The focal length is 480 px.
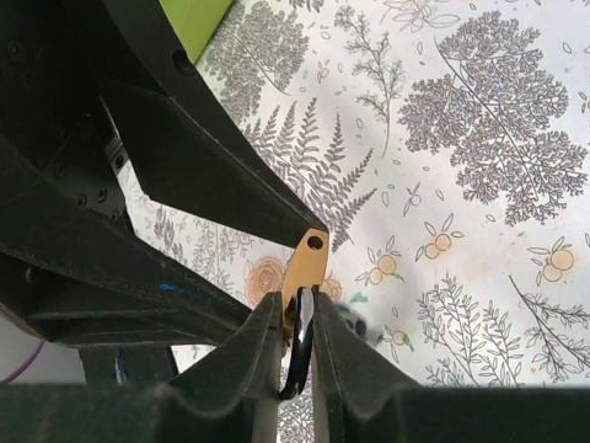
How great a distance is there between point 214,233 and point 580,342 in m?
0.274

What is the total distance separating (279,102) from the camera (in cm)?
38.3

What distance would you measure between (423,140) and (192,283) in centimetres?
19.8

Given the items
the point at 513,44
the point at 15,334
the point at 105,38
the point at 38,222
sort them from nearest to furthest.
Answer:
1. the point at 38,222
2. the point at 105,38
3. the point at 513,44
4. the point at 15,334

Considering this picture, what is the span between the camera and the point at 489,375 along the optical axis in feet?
0.761

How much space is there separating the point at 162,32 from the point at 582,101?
0.665 feet

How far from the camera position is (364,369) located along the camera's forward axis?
0.085 metres

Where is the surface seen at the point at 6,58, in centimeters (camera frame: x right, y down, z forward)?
(-6.8, -3.9, 11.6)

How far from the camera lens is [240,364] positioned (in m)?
0.088

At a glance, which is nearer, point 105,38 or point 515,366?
point 105,38

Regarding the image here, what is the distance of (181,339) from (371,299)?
0.153m

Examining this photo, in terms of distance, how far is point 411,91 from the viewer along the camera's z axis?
303 millimetres

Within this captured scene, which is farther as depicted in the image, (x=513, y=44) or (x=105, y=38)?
(x=513, y=44)

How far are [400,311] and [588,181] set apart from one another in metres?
0.115

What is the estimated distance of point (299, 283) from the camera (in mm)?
157

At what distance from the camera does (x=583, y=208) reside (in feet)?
0.733

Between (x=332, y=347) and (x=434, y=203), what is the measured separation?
0.196 m

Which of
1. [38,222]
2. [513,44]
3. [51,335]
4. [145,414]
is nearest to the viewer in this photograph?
[145,414]

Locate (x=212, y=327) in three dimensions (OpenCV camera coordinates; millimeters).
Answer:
(-26, 33, 149)

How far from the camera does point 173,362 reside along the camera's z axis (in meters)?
0.397

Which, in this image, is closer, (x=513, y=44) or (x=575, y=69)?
(x=575, y=69)

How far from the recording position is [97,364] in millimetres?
472

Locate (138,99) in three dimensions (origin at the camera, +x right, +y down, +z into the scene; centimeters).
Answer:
(-4.6, -3.6, 14.3)
